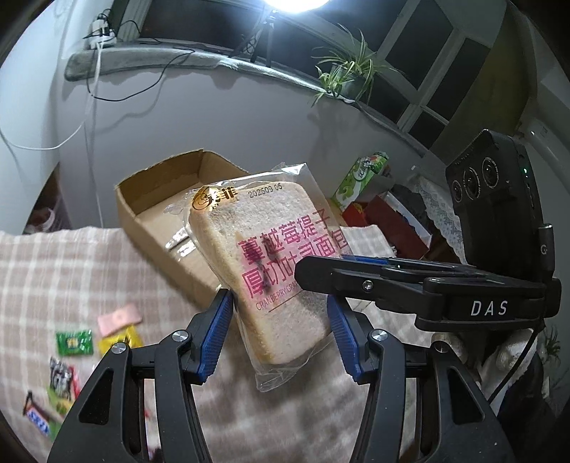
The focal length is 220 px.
Operator: Depth check: which is nearer the camera, the open cardboard box @ (157, 185) or the red box @ (392, 221)?
Robot: the open cardboard box
Operator: Depth check: which is nearer the camera, the green carton @ (360, 178) or the spot at pixel (351, 76)?
Robot: the spot at pixel (351, 76)
Operator: Depth check: which is nearer the camera, the spot at pixel (233, 383) or the spot at pixel (275, 254)?
Robot: the spot at pixel (275, 254)
Operator: Depth check: which is nearer the camera, the spot at pixel (224, 360) or the spot at pixel (210, 107)?
Robot: the spot at pixel (224, 360)
Operator: Depth check: which is nearer the camera, the spot at pixel (255, 247) or the spot at pixel (270, 109)?
Robot: the spot at pixel (255, 247)
Operator: The open cardboard box @ (157, 185) is how far from the green carton @ (360, 178)?
Robot: 80.3 cm
Operator: Tell me the distance between the spot at pixel (270, 109) and the red box @ (392, 221).
Robot: 60.0 cm
